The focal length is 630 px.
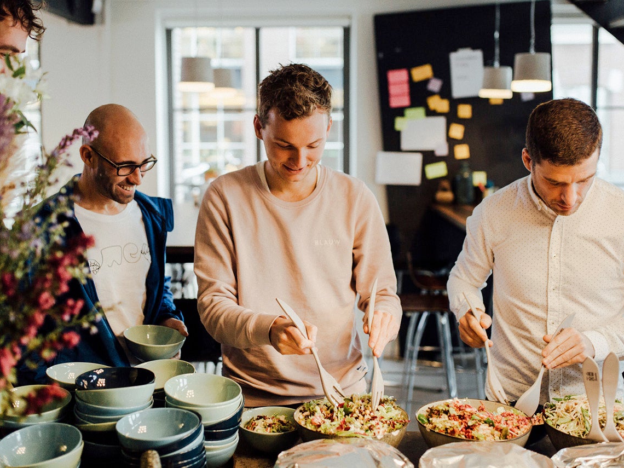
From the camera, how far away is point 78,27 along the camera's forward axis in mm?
5703

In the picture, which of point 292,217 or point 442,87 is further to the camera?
point 442,87

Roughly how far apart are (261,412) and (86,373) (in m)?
0.38

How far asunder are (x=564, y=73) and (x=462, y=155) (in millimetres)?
1229

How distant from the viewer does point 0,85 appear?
31.6 inches

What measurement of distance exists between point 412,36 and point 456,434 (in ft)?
15.9

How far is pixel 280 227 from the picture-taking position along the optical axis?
1.69 m

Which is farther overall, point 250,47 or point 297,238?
point 250,47

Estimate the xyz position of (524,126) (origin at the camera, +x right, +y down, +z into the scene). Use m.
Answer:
(1.87, -0.95, 5.61)

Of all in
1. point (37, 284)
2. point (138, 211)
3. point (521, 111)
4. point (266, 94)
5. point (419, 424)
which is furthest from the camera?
point (521, 111)

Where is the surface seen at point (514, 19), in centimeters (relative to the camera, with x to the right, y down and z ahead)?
(175, -185, 550)

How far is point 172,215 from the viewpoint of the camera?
206cm

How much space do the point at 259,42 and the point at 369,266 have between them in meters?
4.77

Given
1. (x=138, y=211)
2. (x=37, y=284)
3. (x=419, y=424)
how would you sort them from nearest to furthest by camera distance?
(x=37, y=284)
(x=419, y=424)
(x=138, y=211)

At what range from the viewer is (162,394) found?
4.38 ft

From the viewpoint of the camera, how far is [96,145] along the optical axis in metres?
1.82

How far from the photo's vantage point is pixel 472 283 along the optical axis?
1940mm

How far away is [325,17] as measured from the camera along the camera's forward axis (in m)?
5.89

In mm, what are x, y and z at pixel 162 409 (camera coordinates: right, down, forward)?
(-278, 326, 1168)

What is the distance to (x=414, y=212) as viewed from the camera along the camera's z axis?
5.77m

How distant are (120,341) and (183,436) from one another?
31.9 inches

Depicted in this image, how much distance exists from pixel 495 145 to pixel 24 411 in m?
5.33

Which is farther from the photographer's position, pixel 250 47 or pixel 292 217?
pixel 250 47
